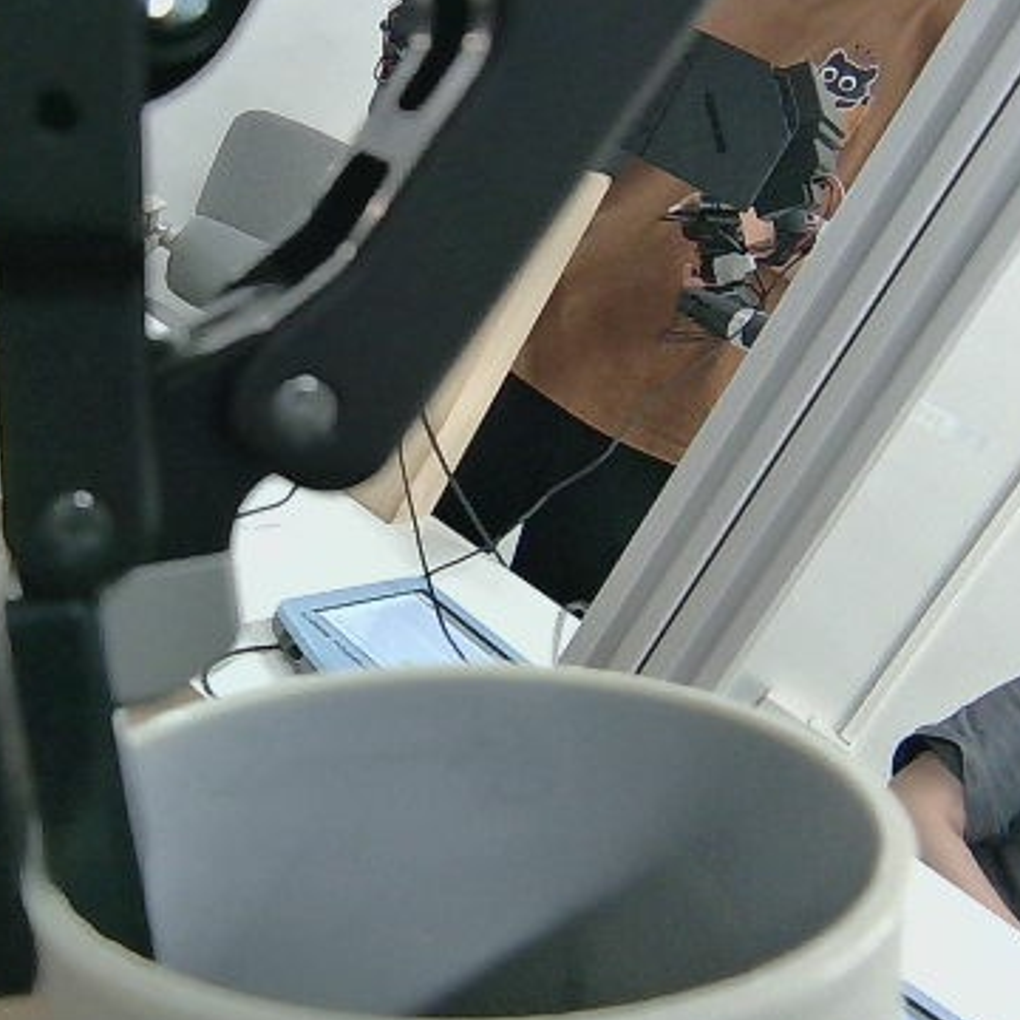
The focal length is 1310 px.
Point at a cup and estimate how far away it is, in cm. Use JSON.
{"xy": [573, 885], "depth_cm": 16.7}
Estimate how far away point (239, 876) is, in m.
0.163
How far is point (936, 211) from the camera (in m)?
0.479
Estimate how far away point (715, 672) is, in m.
0.532
